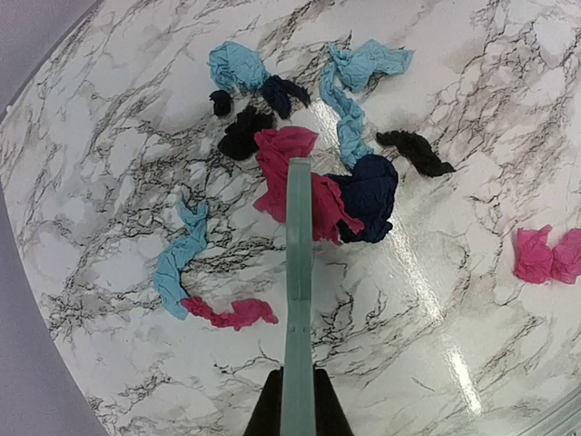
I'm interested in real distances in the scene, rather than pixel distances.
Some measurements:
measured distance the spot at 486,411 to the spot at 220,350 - 10.6 inches
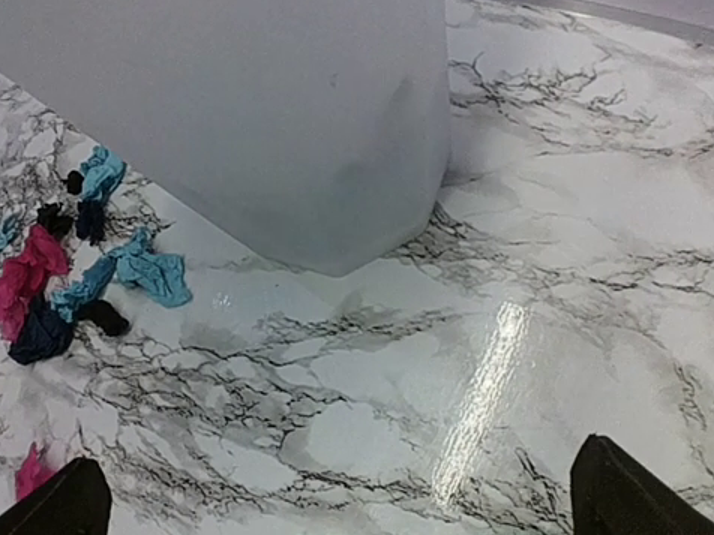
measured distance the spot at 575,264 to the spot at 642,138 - 4.3 inches
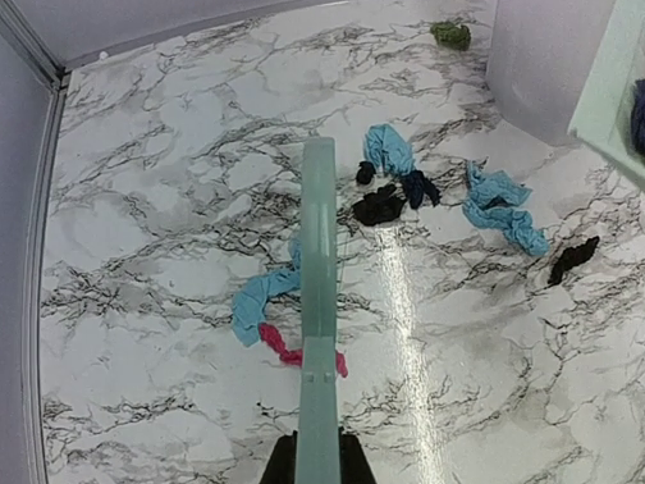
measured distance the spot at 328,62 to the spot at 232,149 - 6.3 inches
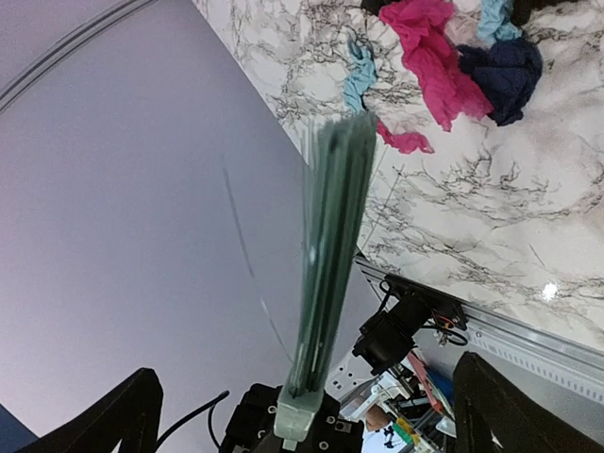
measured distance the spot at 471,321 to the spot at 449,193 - 9.8 inches
